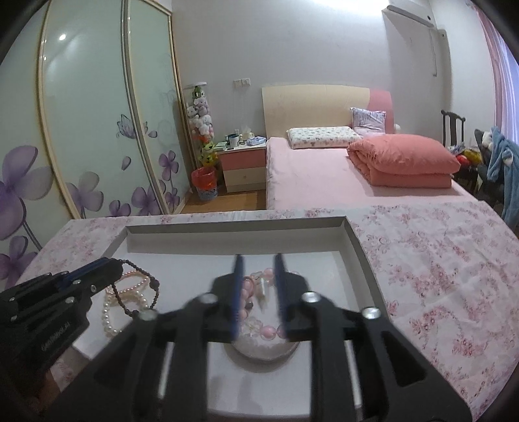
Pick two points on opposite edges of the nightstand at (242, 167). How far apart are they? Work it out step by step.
True size ≈ 46.6 cm
Endpoints: (241, 145), (245, 191)
Size in pixels = √((245 - 241)² + (191 - 145)²) = 46 px
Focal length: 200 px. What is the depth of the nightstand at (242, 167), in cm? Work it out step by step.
Depth = focal length · true size / size in pixels = 200 · 46.6 / 46 = 202.6 cm
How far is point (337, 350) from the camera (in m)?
0.050
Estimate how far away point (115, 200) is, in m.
1.027
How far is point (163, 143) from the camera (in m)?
1.576
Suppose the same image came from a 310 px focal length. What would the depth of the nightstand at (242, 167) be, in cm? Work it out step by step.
Depth = focal length · true size / size in pixels = 310 · 46.6 / 46 = 314.0 cm
